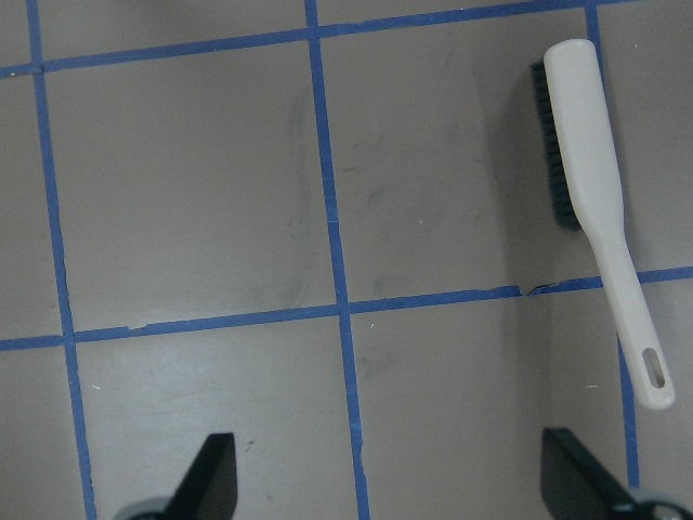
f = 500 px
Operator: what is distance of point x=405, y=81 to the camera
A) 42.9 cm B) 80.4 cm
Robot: A)
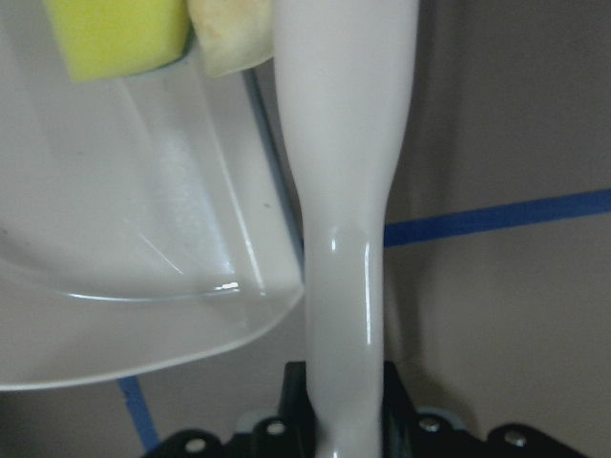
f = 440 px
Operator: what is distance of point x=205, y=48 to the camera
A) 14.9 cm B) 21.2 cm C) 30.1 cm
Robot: A)
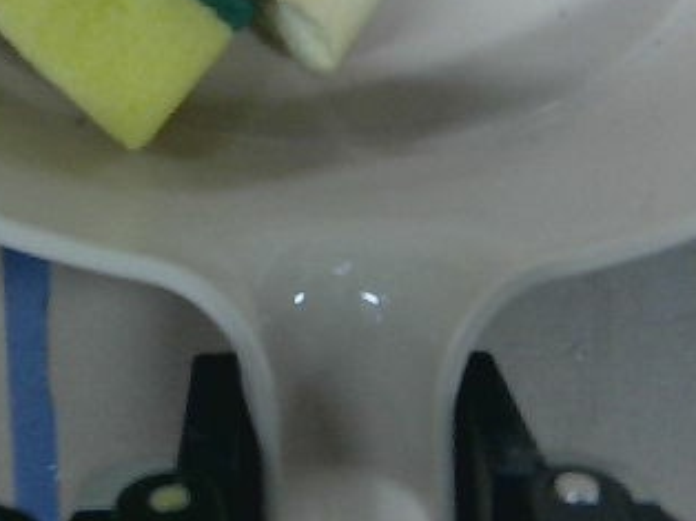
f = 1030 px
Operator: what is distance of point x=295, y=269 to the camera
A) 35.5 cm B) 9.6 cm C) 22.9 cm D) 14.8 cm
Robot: D)
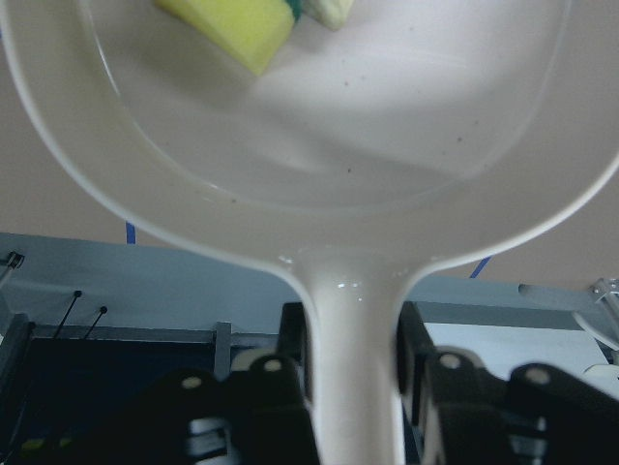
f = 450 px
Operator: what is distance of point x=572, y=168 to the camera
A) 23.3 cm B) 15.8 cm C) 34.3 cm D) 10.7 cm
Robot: B)
